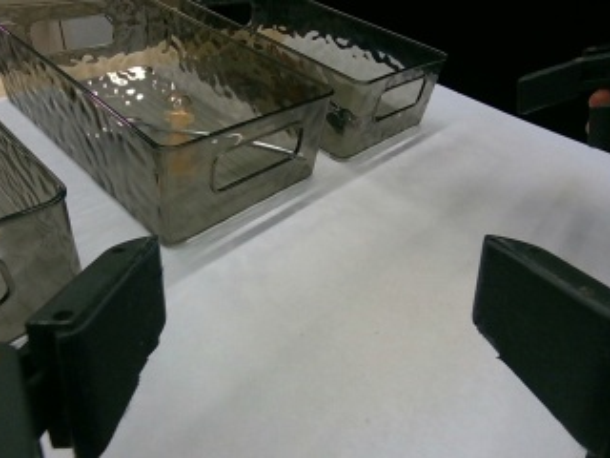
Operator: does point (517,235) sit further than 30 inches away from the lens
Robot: no
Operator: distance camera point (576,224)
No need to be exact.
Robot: about 15 inches
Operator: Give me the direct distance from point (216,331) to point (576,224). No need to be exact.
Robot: about 13 inches
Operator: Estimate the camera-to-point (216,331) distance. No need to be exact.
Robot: about 9 inches
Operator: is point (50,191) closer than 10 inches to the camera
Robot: yes
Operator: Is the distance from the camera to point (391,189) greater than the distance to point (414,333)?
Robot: yes
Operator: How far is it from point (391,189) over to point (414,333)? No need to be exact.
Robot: about 6 inches
